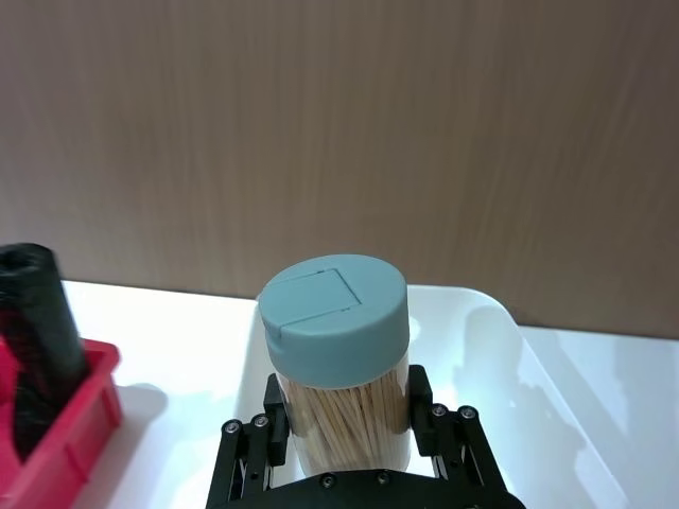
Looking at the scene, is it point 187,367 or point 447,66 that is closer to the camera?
point 447,66

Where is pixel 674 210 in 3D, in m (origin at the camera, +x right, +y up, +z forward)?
(0.311, 0.041, 0.382)

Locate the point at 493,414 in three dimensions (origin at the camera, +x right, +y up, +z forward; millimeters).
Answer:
(118, -121, 315)

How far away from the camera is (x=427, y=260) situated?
43.9cm

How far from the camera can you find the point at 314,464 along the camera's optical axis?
0.140m

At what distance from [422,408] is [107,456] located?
11.59 inches

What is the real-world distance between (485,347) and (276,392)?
0.228 metres

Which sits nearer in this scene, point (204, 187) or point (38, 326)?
point (38, 326)

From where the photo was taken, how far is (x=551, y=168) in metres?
0.374

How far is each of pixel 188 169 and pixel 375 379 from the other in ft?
1.165

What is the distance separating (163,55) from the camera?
1.176 ft

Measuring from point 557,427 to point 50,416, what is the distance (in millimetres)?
331

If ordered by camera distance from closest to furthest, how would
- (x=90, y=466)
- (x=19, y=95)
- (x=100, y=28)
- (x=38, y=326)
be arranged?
(x=38, y=326) → (x=90, y=466) → (x=100, y=28) → (x=19, y=95)

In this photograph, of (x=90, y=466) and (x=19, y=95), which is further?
(x=19, y=95)

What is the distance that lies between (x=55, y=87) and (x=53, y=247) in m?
0.189

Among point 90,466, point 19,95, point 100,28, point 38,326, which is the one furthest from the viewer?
point 19,95

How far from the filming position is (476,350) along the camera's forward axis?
33.5 cm

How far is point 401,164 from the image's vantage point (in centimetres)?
38.7

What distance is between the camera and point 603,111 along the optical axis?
34.4 centimetres

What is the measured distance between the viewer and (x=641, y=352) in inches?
17.59

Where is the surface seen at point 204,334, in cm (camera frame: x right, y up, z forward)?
(-14.1, -8.4, 44.1)

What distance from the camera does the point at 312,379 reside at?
0.117 m

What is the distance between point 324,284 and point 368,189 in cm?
28.8
